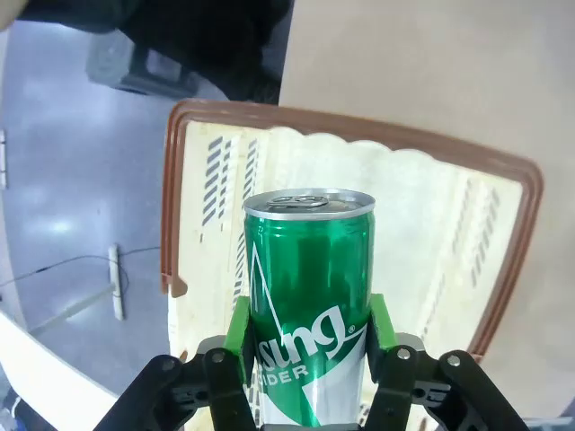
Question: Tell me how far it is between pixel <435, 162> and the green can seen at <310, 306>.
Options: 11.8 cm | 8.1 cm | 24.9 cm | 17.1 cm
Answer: 11.8 cm

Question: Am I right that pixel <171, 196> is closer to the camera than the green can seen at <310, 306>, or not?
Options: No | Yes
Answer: No

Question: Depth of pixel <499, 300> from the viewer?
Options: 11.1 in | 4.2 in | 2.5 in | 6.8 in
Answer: 6.8 in

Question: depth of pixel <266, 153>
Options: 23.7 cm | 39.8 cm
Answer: 39.8 cm

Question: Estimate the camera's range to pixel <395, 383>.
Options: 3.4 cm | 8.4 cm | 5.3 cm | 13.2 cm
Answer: 8.4 cm

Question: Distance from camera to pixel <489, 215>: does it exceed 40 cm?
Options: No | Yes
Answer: No

